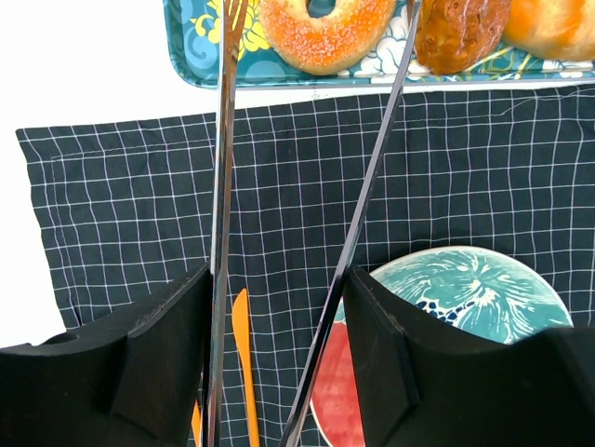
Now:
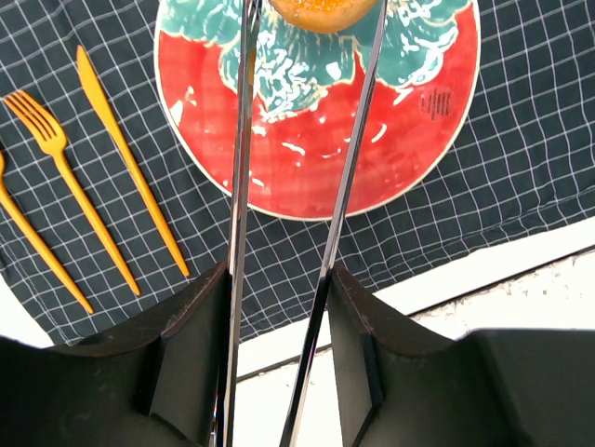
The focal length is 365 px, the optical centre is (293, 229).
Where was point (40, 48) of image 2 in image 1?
hidden
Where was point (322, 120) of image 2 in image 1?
hidden
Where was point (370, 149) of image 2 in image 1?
hidden
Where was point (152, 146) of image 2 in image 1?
[273, 377]
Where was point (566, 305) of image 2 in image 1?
out of view
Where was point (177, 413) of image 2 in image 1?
on the gripper
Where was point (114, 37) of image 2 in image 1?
[277, 291]
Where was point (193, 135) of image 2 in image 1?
[320, 395]
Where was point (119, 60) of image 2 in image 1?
[274, 309]
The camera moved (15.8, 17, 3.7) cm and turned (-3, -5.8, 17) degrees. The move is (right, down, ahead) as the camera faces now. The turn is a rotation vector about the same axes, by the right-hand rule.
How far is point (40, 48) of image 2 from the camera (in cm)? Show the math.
Match in image 1: hidden, so can't triangulate
Estimated depth ≈ 26.3 cm
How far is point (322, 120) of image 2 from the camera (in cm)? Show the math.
Match in image 1: hidden, so can't triangulate
Estimated depth ≈ 26.7 cm
